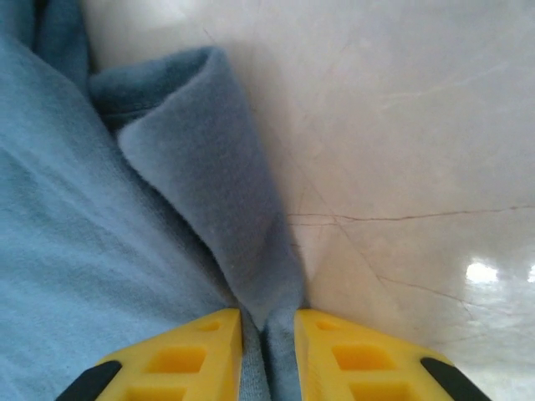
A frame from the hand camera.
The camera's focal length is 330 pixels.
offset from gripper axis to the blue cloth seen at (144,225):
left: 3 centimeters, up: 3 centimeters
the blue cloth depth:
8 centimeters
